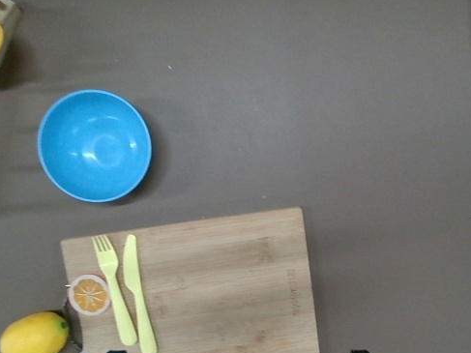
Let me check the distance from the cutting board at pixel (226,280) to the orange at pixel (89,294).
About 18.7 centimeters

the depth at the orange at pixel (89,294)?
About 50.6 centimeters

Check whether the orange at pixel (89,294) measures more than 4 centimeters from side to side.
Yes

